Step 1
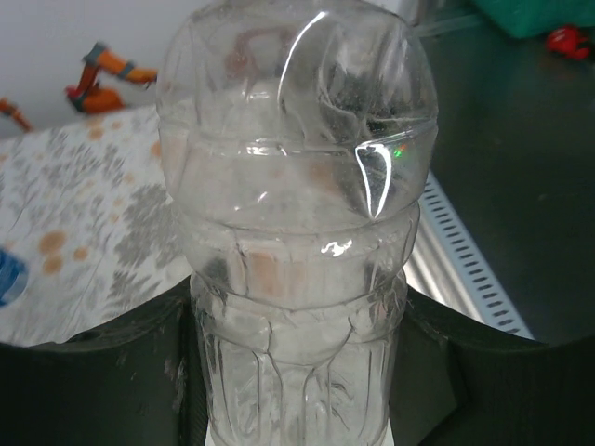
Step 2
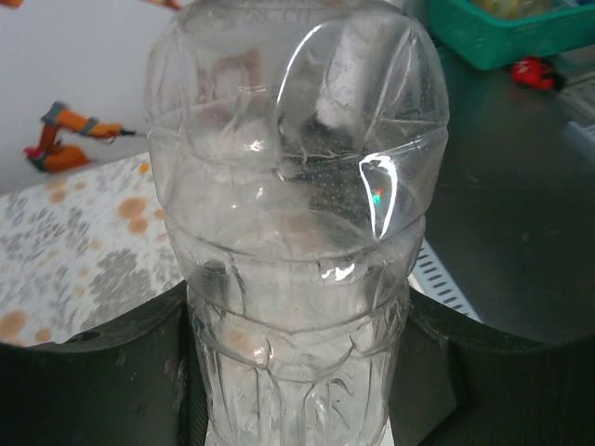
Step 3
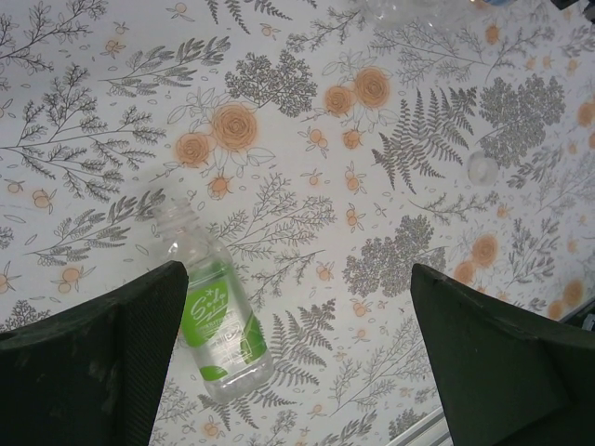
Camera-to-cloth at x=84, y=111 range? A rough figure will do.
The camera is 11 inches from the cloth at x=84, y=111.

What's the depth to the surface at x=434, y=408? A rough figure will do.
Its depth is about 17 inches.

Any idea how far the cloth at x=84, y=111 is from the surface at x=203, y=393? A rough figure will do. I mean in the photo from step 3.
roughly 10 inches

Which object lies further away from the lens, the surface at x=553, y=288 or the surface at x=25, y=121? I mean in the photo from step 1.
Farther: the surface at x=25, y=121

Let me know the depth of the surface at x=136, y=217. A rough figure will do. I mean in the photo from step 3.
12 inches.

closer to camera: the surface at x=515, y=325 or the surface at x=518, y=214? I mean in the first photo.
the surface at x=515, y=325

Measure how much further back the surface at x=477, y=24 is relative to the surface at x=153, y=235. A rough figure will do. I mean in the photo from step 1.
The surface at x=477, y=24 sits 9 inches further back.

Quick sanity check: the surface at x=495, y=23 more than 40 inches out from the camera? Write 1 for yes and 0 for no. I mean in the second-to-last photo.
0

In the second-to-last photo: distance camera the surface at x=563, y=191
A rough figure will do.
Looks like 20 inches.

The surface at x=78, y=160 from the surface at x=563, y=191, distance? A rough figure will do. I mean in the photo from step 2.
The distance is about 33 inches.

